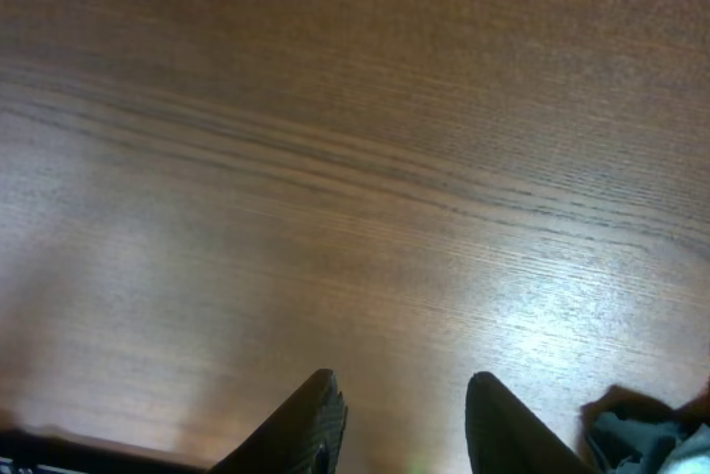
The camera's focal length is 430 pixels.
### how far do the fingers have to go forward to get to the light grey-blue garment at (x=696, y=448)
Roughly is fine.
Around 14 centimetres.

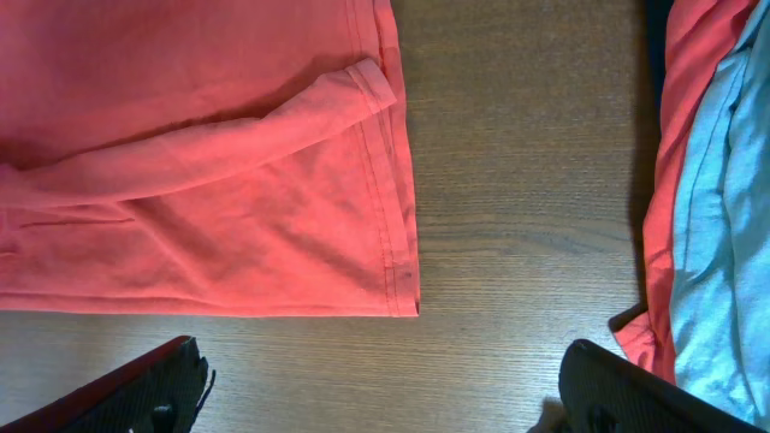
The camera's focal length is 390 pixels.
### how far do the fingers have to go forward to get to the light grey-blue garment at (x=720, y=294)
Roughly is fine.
Around 11 centimetres.

